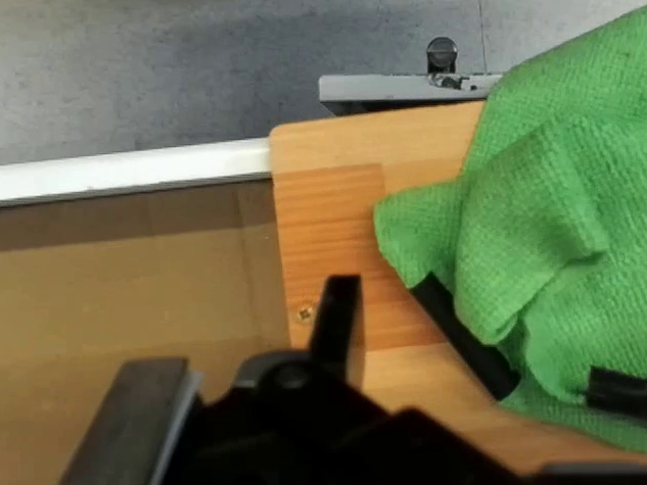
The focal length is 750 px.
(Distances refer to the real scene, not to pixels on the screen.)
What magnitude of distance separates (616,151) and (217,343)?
21.6 cm

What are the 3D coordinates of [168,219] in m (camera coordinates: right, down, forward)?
(-0.068, -0.011, 0.349)

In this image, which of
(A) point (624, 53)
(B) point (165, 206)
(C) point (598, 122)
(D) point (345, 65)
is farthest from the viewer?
(D) point (345, 65)

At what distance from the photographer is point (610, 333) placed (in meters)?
0.22

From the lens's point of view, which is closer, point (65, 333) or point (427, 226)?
point (427, 226)

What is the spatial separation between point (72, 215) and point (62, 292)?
0.04 metres

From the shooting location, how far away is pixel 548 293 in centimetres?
21.4

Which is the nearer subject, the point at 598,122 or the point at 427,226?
the point at 598,122

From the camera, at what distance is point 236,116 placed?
841 mm

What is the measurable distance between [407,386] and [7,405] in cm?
21.1

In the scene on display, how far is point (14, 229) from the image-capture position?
0.36 metres

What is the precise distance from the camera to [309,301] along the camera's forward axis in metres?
0.26

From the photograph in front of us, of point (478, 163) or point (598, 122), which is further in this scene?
point (478, 163)

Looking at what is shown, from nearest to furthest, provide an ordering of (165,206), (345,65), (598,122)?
(598,122) < (165,206) < (345,65)

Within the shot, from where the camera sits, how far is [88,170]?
0.28 meters

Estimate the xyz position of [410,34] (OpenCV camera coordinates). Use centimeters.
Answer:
(9.4, -22.7, 80.5)

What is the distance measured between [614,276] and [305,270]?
10.1 cm

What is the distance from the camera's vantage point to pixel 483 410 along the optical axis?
0.25 meters

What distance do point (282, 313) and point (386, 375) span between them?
108 millimetres

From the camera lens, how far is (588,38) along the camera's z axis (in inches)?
9.56

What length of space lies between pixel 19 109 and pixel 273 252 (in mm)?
631

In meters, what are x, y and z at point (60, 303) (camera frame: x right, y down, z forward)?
(-0.116, 0.027, 0.363)

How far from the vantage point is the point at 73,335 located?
365 mm
